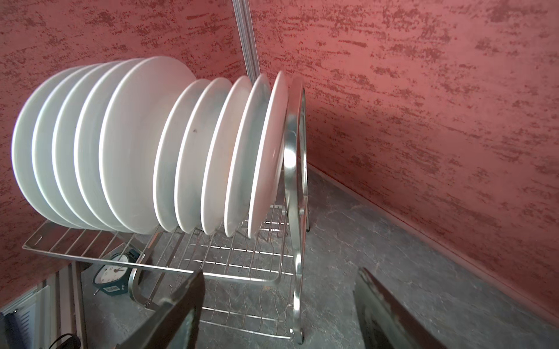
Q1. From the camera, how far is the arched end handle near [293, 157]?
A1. approximately 17.4cm

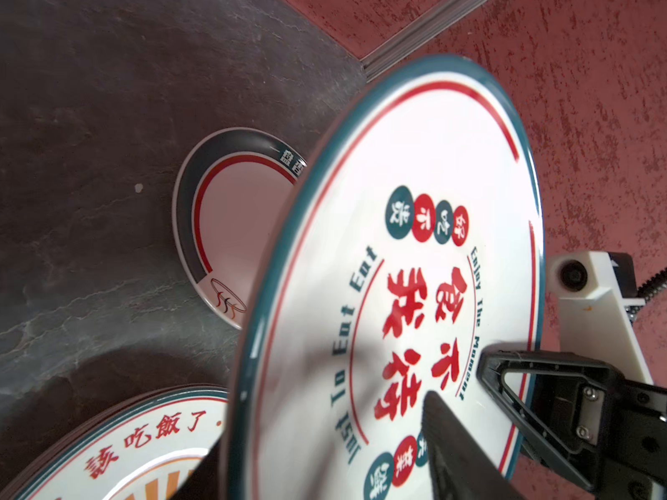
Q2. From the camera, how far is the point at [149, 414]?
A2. approximately 16.9cm

